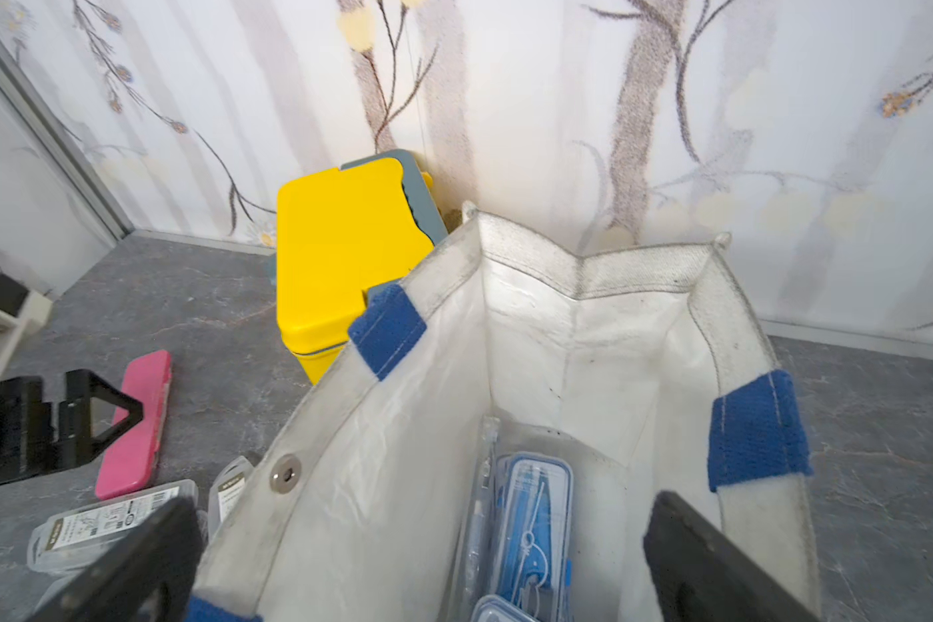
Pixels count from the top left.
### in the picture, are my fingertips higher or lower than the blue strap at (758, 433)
lower

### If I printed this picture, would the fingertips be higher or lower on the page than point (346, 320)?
lower

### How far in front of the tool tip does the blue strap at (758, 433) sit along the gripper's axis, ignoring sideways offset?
about 6.4cm

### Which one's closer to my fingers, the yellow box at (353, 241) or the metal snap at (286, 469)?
the metal snap

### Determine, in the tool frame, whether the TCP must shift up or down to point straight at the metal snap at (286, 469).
down

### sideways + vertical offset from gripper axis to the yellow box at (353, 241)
left: 5.9cm, down: 7.8cm

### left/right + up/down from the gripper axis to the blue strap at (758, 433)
right: 12.8cm, down: 3.9cm

